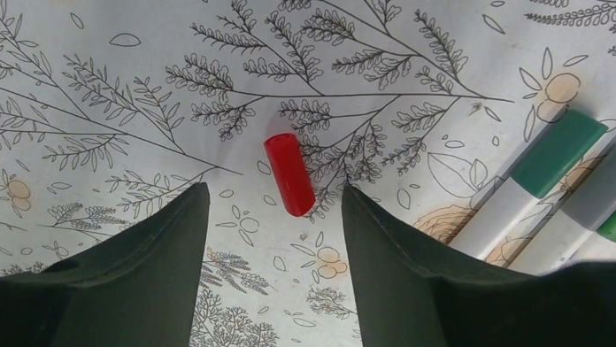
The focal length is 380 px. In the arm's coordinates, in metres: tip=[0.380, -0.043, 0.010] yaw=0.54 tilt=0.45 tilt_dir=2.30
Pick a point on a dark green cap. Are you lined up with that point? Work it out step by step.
Dark green cap: pixel (572, 134)
Where the gripper would land: (278, 193)
Error right in the picture ≈ 0.098 m
Error up in the picture ≈ 0.031 m
Picture right, in the arm's axes = (cos(yaw), sin(yaw)) = (cos(0.54), sin(0.54)) = (0.858, 0.514)
Picture up, in the arm's axes = (-sin(yaw), cos(yaw)) = (-0.514, 0.858)
Move = error right · picture right + error up · picture up = 0.098 · (0.858, 0.514) + 0.031 · (-0.514, 0.858) = (0.068, 0.077) m
New position = tip + move = (0.380, -0.043) + (0.068, 0.077) = (0.448, 0.034) m
Distance to move = √(0.068² + 0.077²) = 0.103 m
Lined up (within 0.02 m)? 0.103 ≥ 0.02, so no
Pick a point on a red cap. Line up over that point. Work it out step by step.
Red cap: pixel (282, 146)
Where the gripper would land: (278, 193)
Error right in the picture ≈ 0.002 m
Error up in the picture ≈ 0.020 m
Picture right, in the arm's axes = (cos(yaw), sin(yaw)) = (cos(0.54), sin(0.54)) = (0.858, 0.514)
Picture up, in the arm's axes = (-sin(yaw), cos(yaw)) = (-0.514, 0.858)
Move = error right · picture right + error up · picture up = 0.002 · (0.858, 0.514) + 0.020 · (-0.514, 0.858) = (-0.009, 0.018) m
New position = tip + move = (0.380, -0.043) + (-0.009, 0.018) = (0.371, -0.025) m
Distance to move = √((-0.009)² + 0.018²) = 0.02012 m
Lined up before moving (within 0.02 m)? 0.02012 ≥ 0.02, so no
